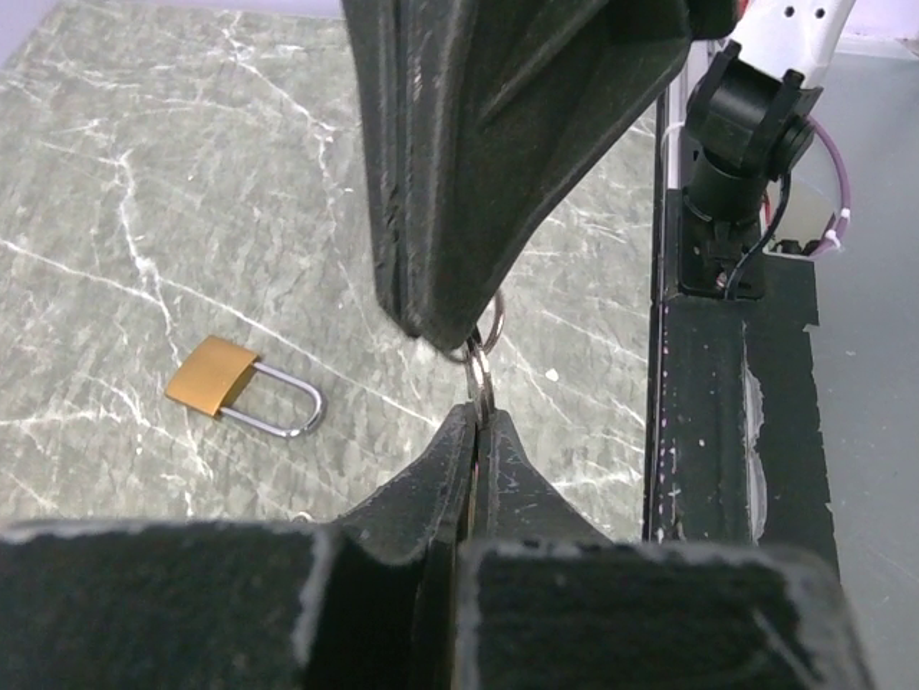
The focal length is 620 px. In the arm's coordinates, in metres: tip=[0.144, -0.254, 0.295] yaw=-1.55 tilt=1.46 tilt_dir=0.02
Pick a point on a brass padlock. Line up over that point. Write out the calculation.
Brass padlock: pixel (218, 367)
Going straight down, the gripper lands at: (485, 421)
Gap right in the image ≈ -0.220 m
Gap up in the image ≈ 0.170 m
Image right, in the arm's axes = (cos(yaw), sin(yaw)) = (cos(-1.55), sin(-1.55)) = (0.021, -1.000)
Image up, in the arm's axes = (-sin(yaw), cos(yaw)) = (1.000, 0.021)
Move = gap right × image right + gap up × image up = -0.220 × (0.021, -1.000) + 0.170 × (1.000, 0.021) = (0.165, 0.224) m
New position = tip + move = (0.144, -0.254) + (0.165, 0.224) = (0.309, -0.030) m
Distance to move = √(0.165² + 0.224²) = 0.278 m
Lined up to begin with (within 0.02 m)? 0.278 ≥ 0.02, so no
